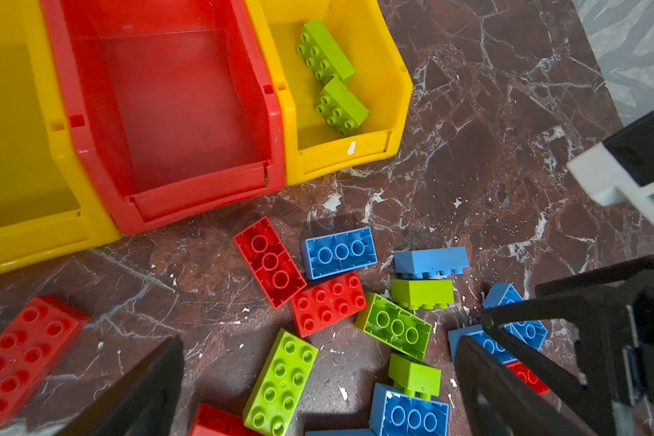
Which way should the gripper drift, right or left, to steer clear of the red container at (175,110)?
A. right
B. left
A

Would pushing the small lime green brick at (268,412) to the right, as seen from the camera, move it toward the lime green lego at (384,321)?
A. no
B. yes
B

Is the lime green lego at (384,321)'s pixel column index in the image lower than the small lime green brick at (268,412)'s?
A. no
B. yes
A

